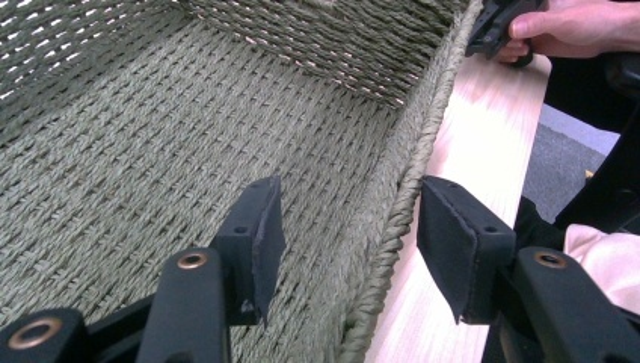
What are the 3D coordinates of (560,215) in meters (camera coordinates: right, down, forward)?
(0.364, 0.051, 0.492)

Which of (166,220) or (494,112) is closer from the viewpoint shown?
(166,220)

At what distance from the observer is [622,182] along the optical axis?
0.40 meters

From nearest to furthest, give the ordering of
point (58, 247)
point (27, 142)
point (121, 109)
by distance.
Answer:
point (58, 247) → point (27, 142) → point (121, 109)

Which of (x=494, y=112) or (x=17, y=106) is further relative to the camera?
(x=494, y=112)

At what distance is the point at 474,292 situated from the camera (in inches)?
2.87

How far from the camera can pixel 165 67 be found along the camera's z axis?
27.8 cm

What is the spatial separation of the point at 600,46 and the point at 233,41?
14.36 inches

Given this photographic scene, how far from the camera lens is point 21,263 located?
180 millimetres

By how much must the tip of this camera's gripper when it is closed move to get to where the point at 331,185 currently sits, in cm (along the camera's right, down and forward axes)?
(-0.2, -0.5, 12.8)

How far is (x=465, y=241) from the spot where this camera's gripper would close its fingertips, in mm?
46

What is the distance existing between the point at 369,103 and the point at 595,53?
257mm

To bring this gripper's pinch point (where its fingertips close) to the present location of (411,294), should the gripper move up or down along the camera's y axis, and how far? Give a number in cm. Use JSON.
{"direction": "down", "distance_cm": 6.6}

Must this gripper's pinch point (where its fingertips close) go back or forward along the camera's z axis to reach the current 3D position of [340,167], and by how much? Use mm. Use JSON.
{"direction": "forward", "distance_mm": 137}

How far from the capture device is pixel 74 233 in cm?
19.3

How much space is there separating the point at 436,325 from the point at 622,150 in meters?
0.36

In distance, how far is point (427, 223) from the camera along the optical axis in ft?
0.31

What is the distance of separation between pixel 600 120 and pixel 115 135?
62.89 inches

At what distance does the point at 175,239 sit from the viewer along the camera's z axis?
202mm

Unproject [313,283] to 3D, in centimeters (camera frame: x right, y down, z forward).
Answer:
(-0.4, 6.2, 20.1)

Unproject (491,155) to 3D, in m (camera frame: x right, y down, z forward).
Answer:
(0.158, -0.025, 0.301)

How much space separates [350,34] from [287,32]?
59 mm

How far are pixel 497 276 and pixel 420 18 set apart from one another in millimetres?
212

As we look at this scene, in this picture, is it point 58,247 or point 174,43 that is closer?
point 58,247

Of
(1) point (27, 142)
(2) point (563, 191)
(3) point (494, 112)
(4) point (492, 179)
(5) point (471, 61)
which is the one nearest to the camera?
(1) point (27, 142)

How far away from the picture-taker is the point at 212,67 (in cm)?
28.6

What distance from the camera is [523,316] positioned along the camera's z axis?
63mm
